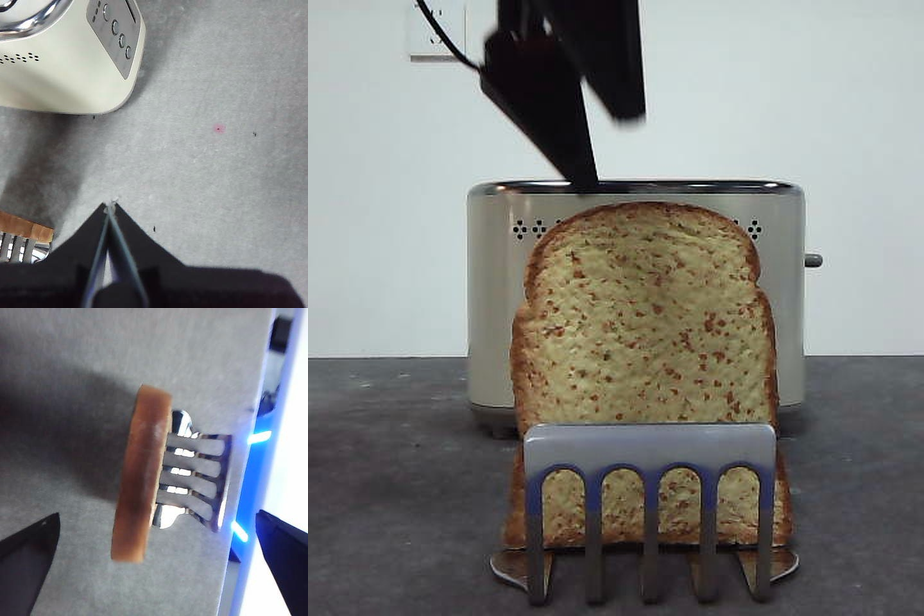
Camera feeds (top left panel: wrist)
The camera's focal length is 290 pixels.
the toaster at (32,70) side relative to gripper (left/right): Left
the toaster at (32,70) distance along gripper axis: 16.5 centimetres
